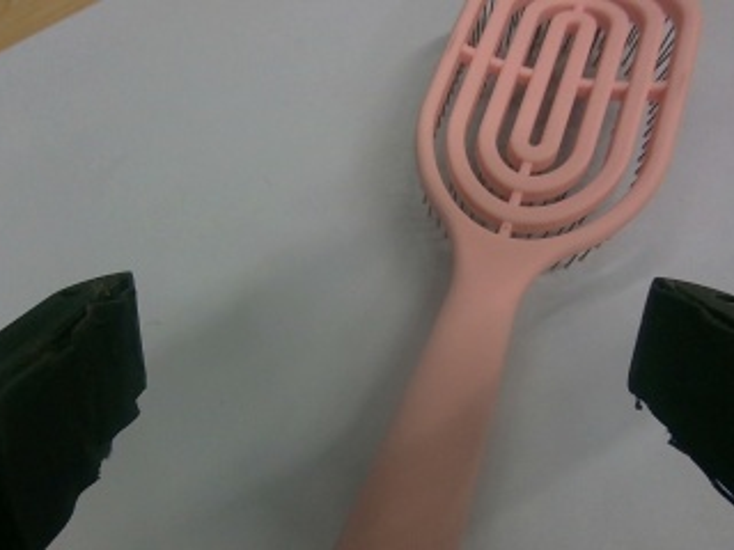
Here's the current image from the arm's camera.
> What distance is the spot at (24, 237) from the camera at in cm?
20.3
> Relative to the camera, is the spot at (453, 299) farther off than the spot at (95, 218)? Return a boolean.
false
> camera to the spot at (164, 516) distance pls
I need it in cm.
15.8
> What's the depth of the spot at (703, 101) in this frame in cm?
18.9
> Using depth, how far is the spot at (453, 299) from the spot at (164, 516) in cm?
11.6
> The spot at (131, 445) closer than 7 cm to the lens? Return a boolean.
false
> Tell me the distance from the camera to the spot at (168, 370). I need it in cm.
17.5
